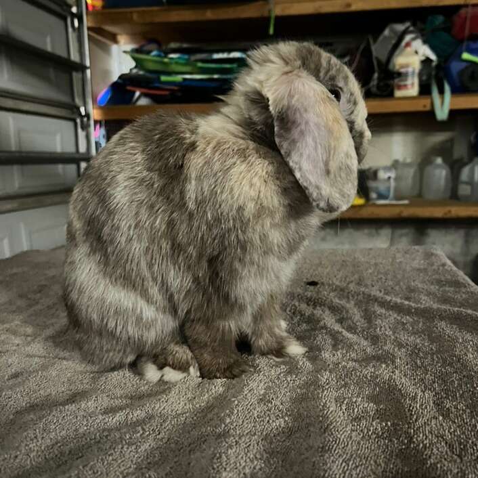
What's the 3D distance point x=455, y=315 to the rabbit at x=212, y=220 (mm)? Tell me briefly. Roughly 287 millimetres in a straight line.
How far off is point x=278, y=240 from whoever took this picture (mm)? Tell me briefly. Maybe 587 millimetres.
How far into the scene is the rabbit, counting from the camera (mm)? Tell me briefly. 579 millimetres, roughly.
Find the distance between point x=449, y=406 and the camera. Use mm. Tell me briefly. Maybe 555 millimetres.
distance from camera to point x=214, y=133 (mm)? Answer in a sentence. It's roughly 599 millimetres from the lens.
